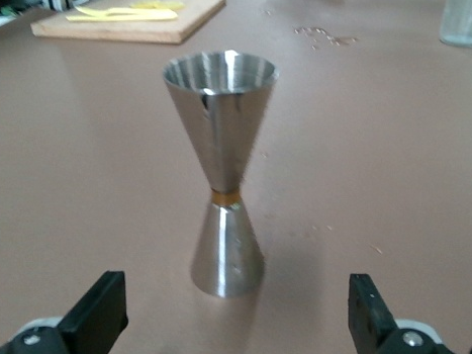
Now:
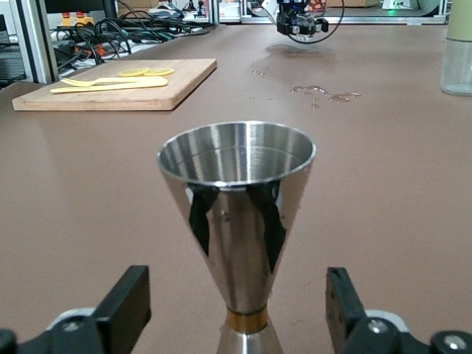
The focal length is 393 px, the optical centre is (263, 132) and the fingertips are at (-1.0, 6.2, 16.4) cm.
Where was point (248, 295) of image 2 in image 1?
[224, 178]
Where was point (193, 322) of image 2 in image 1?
[188, 211]
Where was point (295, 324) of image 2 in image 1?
[269, 218]
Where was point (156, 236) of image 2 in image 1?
[162, 150]
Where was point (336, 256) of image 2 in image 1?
[311, 174]
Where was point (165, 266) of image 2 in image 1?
[169, 173]
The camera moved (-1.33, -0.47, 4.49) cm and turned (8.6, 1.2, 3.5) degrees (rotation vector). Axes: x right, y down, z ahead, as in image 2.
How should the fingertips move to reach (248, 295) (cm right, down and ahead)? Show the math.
In image 1: (224, 178)
Lens distortion: small
Without the rotation = (224, 178) rotated by (-8.6, -1.2, -3.5) degrees = (219, 242)
Parallax in y = 242 - 295 = -53 px
Pixels from centre = 242 - 132 = 110 px
Depth = (focal length * move down - pixels from centre * move ahead) / parallax = (393 * (-0.47) - 110 * 4.49) / (-53) = (-184.71 - 493.9) / (-53) = -678.61 / (-53) = 12.8 cm
Right of the camera = (x - centre x) * depth / focal length = (248 - 263) * 12.8 / 393 = -0.5 cm
Down from the camera = (y - centre y) * depth / focal length = (295 - 132) * 12.8 / 393 = 5.3 cm
From the fingertips = (right, down, depth) - fingertips = (-0.5, 5.3, 12.8) - (-1.0, 6.2, 16.4) = (0.5, -0.9, -3.6) cm
Would the fingertips close on that exact spot? maybe
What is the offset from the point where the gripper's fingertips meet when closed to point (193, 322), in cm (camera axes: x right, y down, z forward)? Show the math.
In image 1: (188, 211)
Lens distortion: small
Without the rotation = (188, 211) rotated by (-8.6, -1.2, -3.5) degrees = (183, 280)
Parallax in y = 280 - 322 = -42 px
Pixels from centre = 280 - 132 = 148 px
Depth = (focal length * move down - pixels from centre * move ahead) / parallax = (393 * (-0.47) - 148 * 4.49) / (-42) = (-184.71 - 664.52) / (-42) = -849.23 / (-42) = 20.2 cm
Right of the camera = (x - centre x) * depth / focal length = (193 - 263) * 20.2 / 393 = -3.6 cm
Down from the camera = (y - centre y) * depth / focal length = (322 - 132) * 20.2 / 393 = 9.8 cm
From the fingertips = (right, down, depth) - fingertips = (-3.6, 9.8, 20.2) - (-1.0, 6.2, 16.4) = (-2.6, 3.6, 3.8) cm
Would the fingertips close on that exact spot? no
